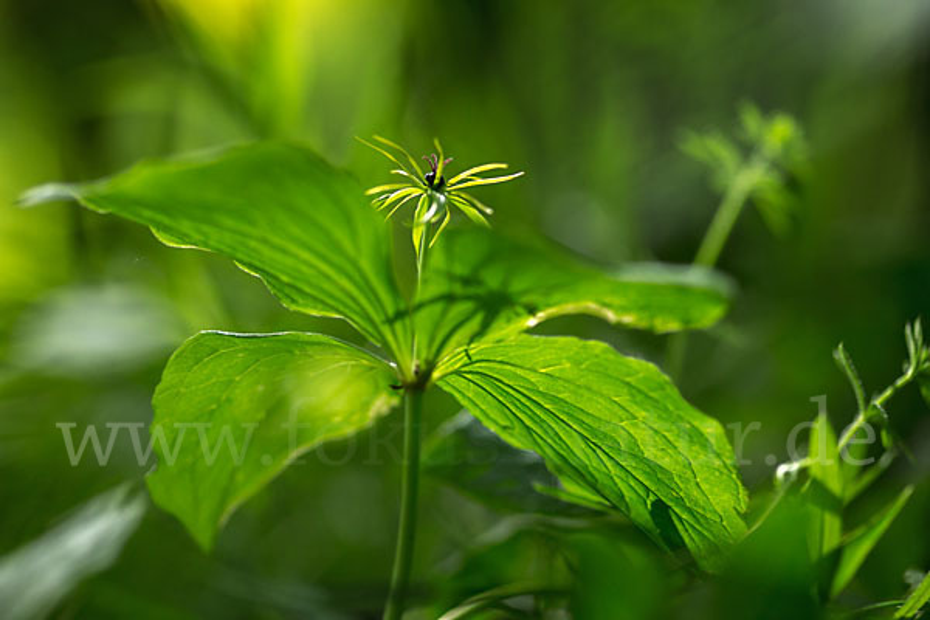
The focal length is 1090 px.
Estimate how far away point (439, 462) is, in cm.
33.7
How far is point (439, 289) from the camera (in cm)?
28.3
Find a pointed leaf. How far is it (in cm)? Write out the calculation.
Pixel: (268, 227)
Endpoints: (36, 189), (402, 298)
Apparent size = √((402 - 36)² + (298 - 189)²) = 382 px
Physical size ≈ 9.2 cm
Depth = focal length · physical size / apparent size = 1090 · 9.2 / 382 = 26.3 cm
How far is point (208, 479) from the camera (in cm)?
28.9
